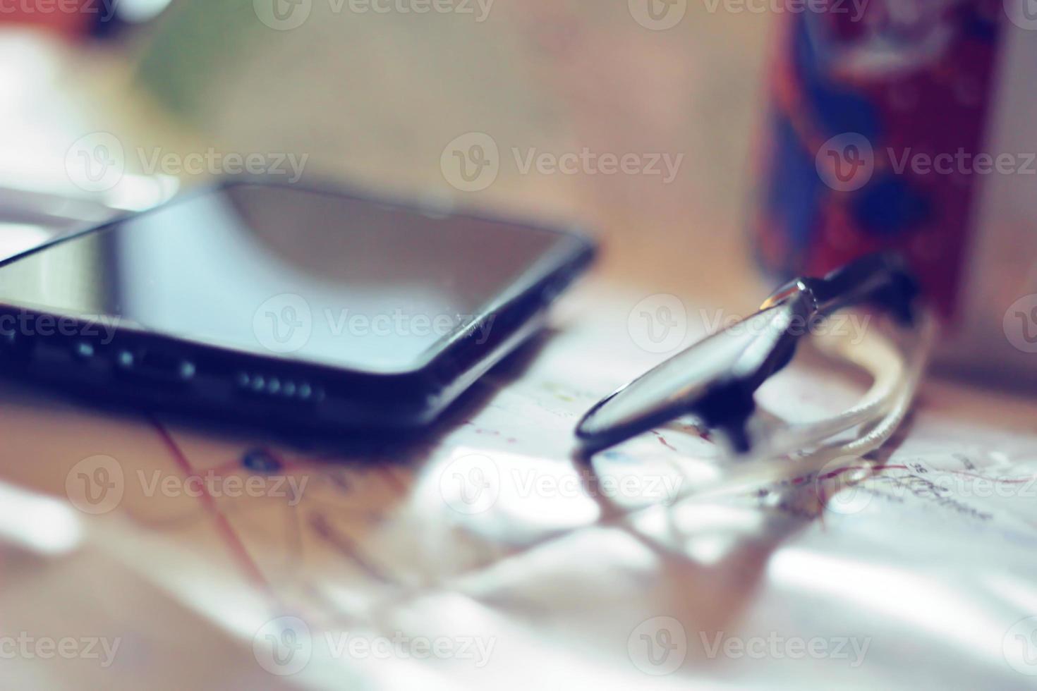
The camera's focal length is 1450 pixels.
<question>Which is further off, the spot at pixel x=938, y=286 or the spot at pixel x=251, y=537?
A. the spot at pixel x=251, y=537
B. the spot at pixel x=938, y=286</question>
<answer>B. the spot at pixel x=938, y=286</answer>
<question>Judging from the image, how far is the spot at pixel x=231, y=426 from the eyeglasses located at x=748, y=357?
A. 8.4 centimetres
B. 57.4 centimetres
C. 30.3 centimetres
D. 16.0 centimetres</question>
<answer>D. 16.0 centimetres</answer>
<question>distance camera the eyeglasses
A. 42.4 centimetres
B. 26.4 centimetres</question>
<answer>A. 42.4 centimetres</answer>
